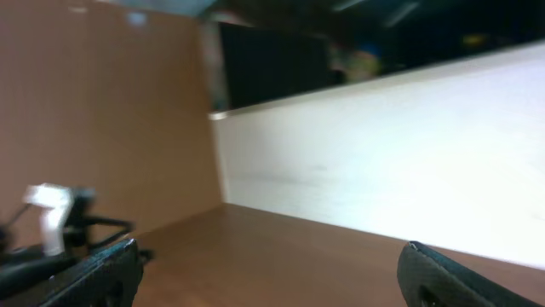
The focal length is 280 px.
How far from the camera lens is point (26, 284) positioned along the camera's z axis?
1.028ft

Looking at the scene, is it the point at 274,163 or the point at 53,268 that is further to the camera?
the point at 274,163

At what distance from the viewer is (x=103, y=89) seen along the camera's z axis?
0.879m

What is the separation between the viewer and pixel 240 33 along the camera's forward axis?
1199 mm

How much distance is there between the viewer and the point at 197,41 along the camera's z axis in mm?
1113

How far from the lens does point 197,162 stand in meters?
1.118

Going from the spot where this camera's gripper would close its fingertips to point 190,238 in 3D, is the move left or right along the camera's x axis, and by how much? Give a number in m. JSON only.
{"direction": "left", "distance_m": 0.243}

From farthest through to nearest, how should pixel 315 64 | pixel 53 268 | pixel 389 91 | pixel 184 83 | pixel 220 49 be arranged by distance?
pixel 315 64 → pixel 220 49 → pixel 184 83 → pixel 389 91 → pixel 53 268

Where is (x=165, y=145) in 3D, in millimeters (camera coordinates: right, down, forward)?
(-387, -26, 1024)

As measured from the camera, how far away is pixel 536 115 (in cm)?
45.6

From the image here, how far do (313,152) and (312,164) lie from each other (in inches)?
1.45

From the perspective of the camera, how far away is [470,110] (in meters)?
0.519

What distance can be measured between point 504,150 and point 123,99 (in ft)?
3.354

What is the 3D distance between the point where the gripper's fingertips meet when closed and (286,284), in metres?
0.503

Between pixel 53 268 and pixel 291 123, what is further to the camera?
pixel 291 123

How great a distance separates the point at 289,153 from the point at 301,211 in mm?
187

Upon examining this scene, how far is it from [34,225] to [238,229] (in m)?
0.563

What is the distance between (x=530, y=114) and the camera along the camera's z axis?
18.13 inches

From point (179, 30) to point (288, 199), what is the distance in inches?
30.05

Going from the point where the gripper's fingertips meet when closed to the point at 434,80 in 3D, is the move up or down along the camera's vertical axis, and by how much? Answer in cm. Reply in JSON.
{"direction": "up", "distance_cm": 18.0}

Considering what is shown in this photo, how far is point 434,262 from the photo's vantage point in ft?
0.251

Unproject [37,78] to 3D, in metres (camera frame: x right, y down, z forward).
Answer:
(-0.650, -0.206, 0.766)

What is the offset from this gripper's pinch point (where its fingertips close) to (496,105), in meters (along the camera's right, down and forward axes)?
(0.405, -0.119, 0.395)

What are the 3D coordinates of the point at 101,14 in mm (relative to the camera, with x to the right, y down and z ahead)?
(-540, -443, 878)

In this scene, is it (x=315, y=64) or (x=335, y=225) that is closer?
(x=335, y=225)

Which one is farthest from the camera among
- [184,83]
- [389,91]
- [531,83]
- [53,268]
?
[184,83]

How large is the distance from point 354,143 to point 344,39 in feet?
2.266
